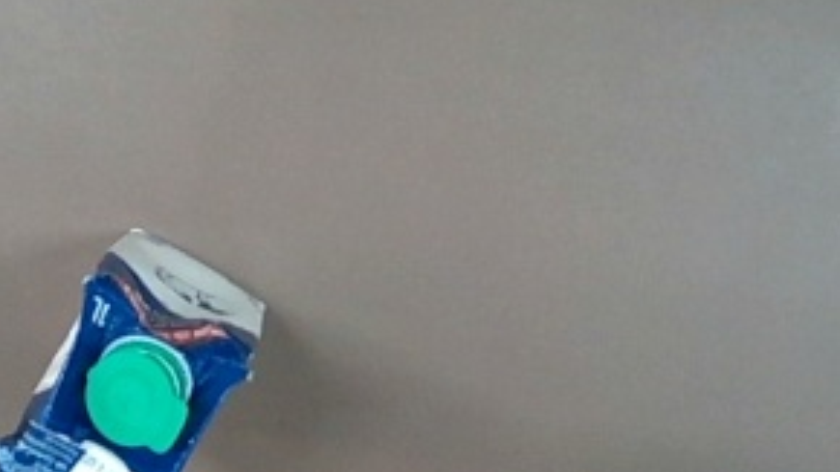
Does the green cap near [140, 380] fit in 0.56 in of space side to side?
nope
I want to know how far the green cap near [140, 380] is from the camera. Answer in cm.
It's about 35.0 cm away.
